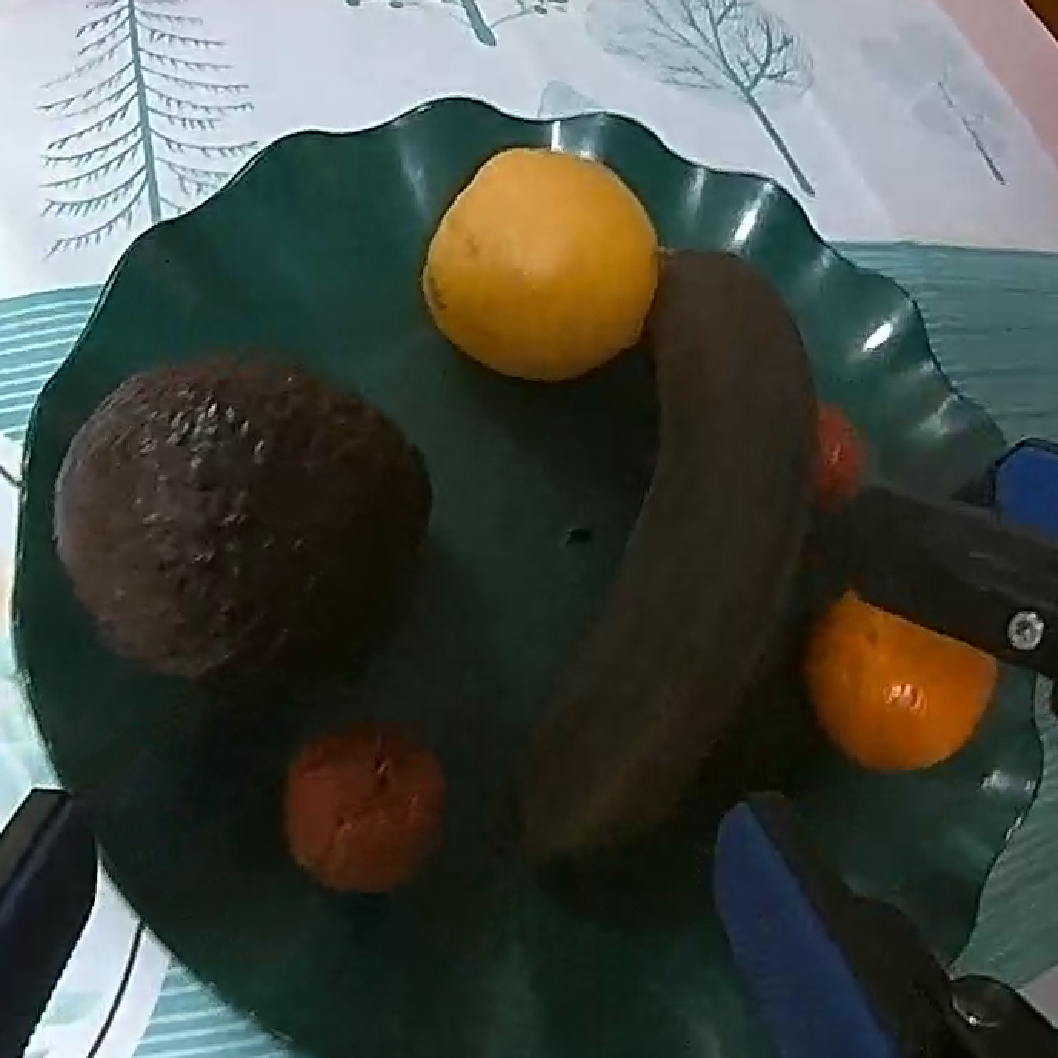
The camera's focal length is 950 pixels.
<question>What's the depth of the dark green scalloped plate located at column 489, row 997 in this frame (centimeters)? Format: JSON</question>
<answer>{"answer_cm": 16.6}</answer>
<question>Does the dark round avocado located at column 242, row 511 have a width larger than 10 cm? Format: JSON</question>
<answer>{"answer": false}</answer>
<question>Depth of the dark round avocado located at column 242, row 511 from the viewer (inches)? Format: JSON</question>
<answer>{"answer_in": 5.8}</answer>
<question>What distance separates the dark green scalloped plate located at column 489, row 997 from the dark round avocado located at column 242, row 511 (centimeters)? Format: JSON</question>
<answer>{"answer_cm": 10.2}</answer>
